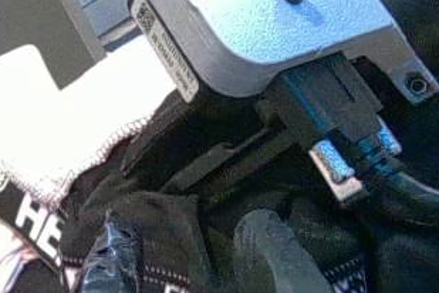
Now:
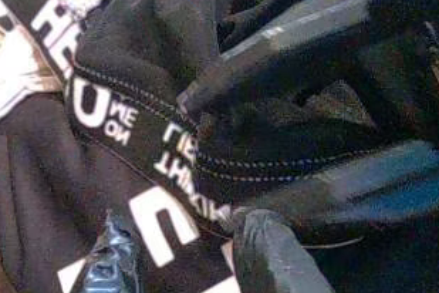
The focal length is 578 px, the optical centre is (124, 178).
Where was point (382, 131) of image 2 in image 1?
hidden
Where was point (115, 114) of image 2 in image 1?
hidden
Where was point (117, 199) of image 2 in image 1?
out of view
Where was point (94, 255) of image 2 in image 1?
on the gripper
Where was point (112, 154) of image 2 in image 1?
out of view
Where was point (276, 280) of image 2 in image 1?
on the gripper
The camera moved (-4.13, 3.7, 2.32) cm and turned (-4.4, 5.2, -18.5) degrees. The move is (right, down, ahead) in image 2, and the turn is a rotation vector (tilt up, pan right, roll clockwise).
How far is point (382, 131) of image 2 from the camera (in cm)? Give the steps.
Same point in image 1: hidden, so can't triangulate
Estimated depth ~ 16.6 cm
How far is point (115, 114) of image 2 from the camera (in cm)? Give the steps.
Same point in image 1: hidden, so can't triangulate
Estimated depth ~ 22.7 cm
